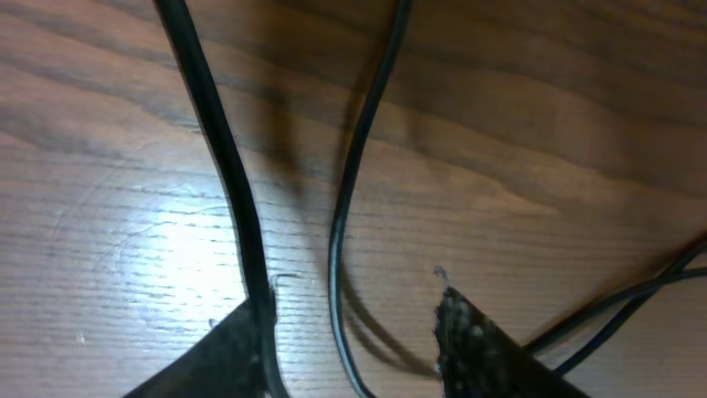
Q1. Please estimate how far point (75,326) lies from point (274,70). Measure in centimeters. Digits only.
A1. 12.3

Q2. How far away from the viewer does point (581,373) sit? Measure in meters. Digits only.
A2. 0.197

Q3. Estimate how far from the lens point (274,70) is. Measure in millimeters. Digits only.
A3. 118

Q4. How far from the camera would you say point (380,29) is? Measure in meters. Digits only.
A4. 0.120

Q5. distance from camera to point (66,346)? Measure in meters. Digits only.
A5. 0.138

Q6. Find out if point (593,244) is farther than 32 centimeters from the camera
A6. No

